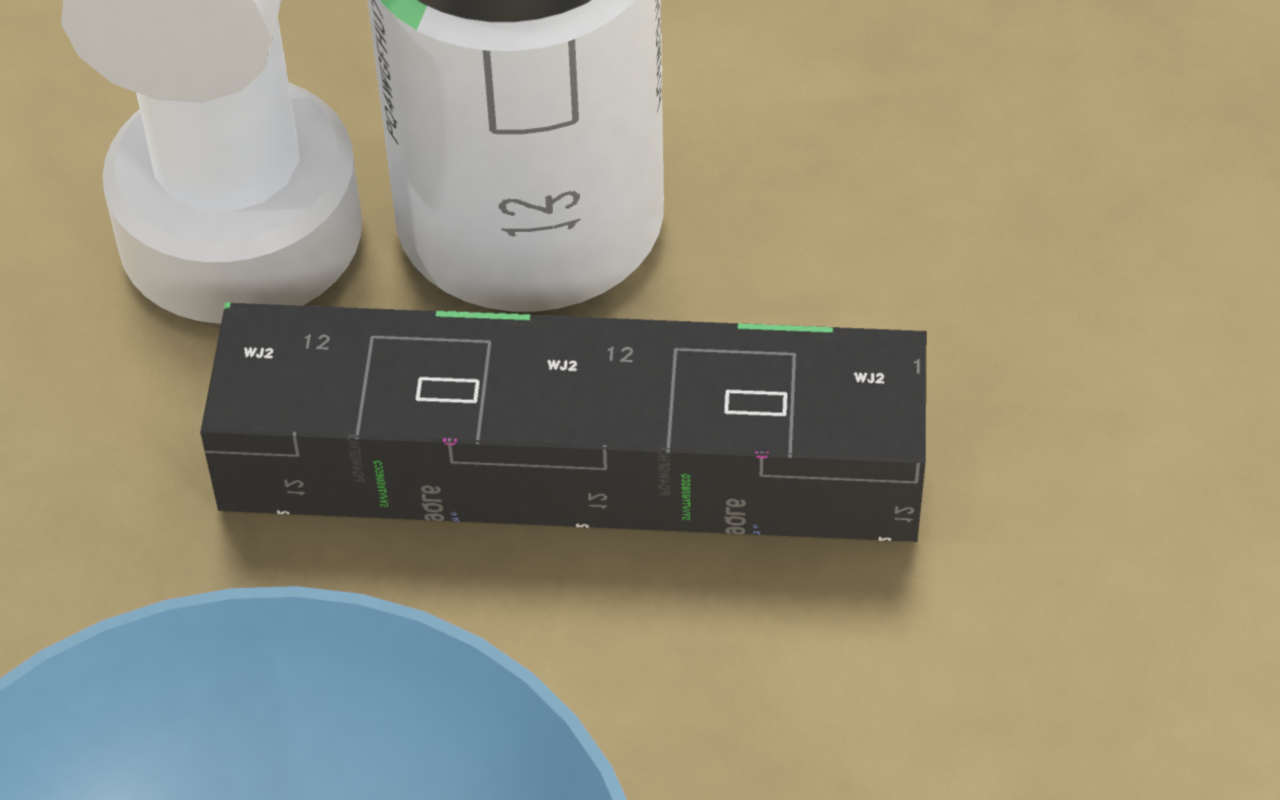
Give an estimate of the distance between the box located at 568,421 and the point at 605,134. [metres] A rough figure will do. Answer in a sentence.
It comes to 0.08 m.
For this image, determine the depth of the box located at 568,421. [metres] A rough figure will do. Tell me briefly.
Looks like 0.77 m.
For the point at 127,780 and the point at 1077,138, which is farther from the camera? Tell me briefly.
Probably the point at 1077,138.
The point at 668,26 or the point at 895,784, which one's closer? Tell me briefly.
Looks like the point at 895,784.
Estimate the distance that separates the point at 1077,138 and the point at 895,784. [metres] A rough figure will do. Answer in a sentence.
They're about 0.23 m apart.
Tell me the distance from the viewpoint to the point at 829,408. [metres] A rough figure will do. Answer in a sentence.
That's 0.77 m.
